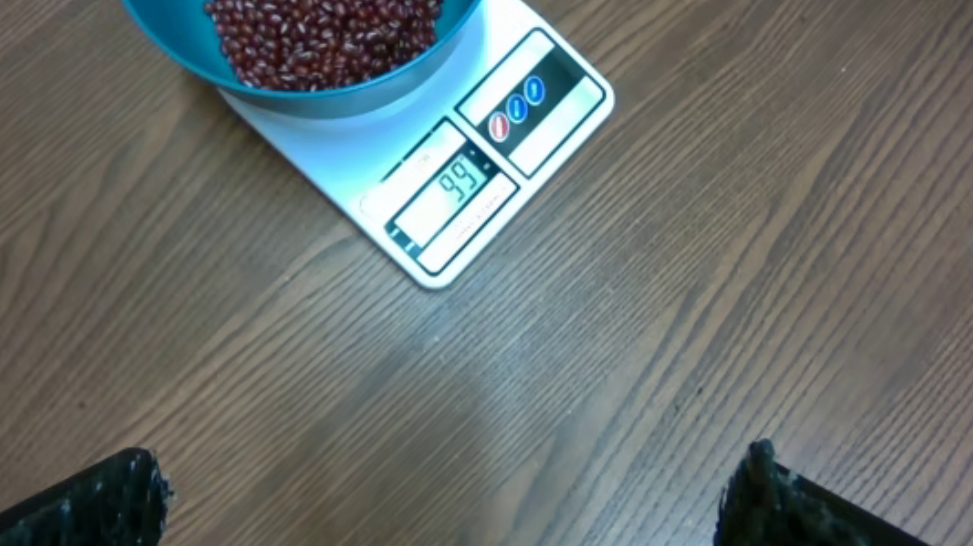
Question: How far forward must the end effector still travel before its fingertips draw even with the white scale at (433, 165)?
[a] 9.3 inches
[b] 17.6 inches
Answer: a

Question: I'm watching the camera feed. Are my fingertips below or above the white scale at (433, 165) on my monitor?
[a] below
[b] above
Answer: a

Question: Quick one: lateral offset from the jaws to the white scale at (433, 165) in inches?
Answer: Left 0.4 inches

